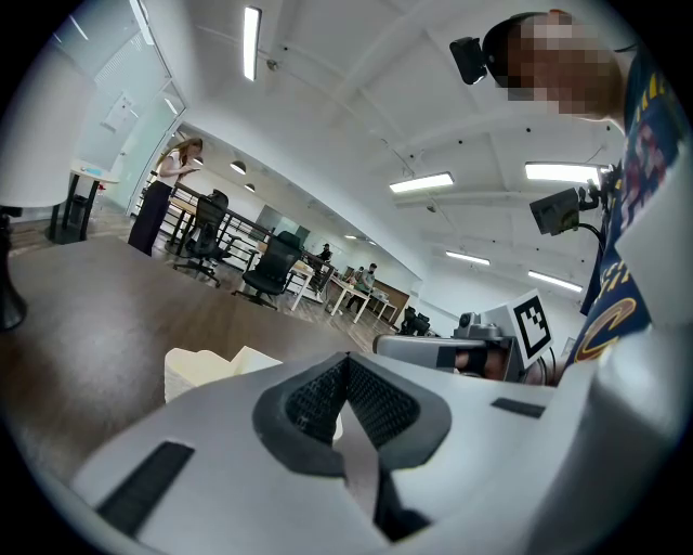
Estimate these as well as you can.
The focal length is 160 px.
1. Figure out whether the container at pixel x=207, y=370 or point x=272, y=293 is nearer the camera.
The container at pixel x=207, y=370.
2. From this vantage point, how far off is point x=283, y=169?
Approximately 2.94m.
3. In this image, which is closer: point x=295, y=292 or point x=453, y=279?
Point x=295, y=292.
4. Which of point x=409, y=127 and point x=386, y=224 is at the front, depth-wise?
Point x=409, y=127.
